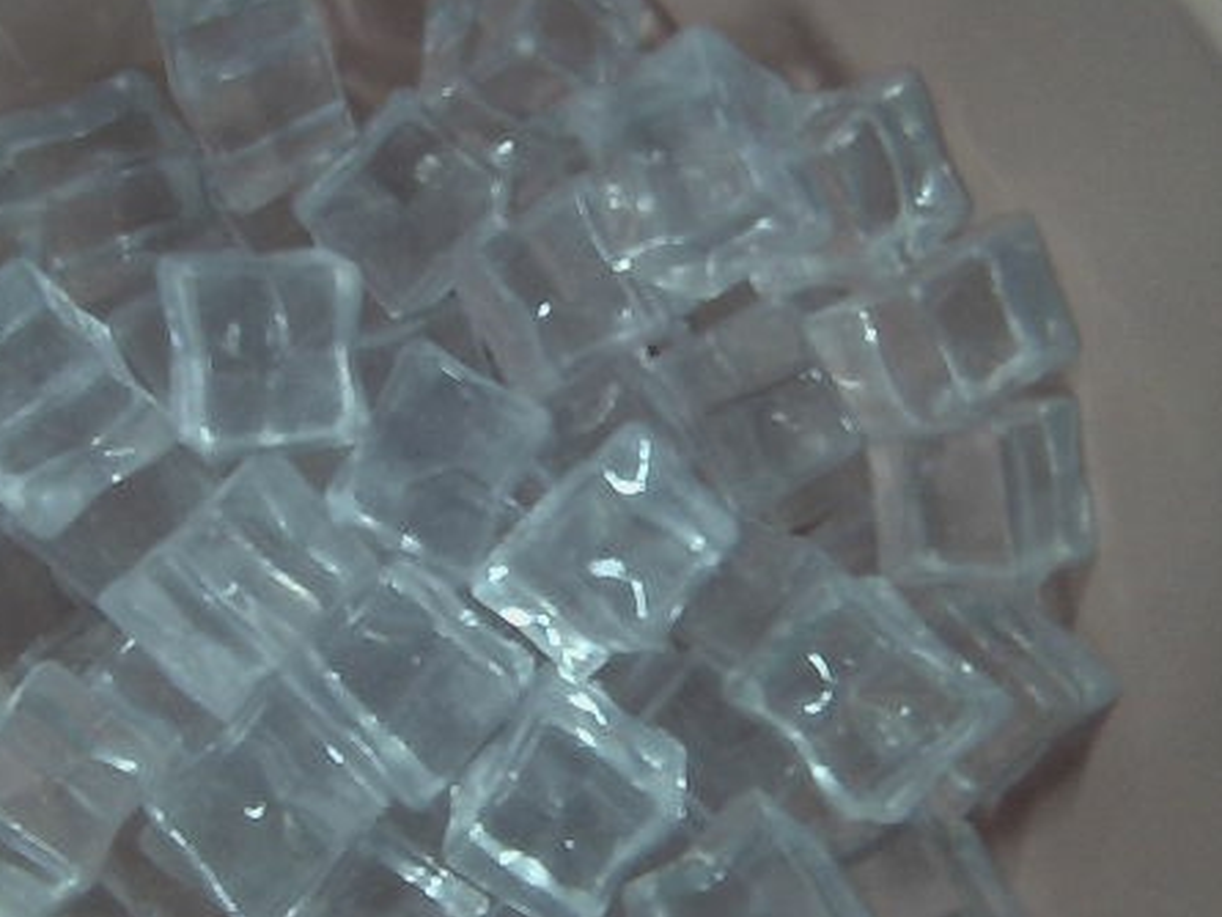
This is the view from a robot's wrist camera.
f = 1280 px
Edge to edge, how wide is the ice at (594, 575), in centimetres? Round it. Just the number.
=> 3
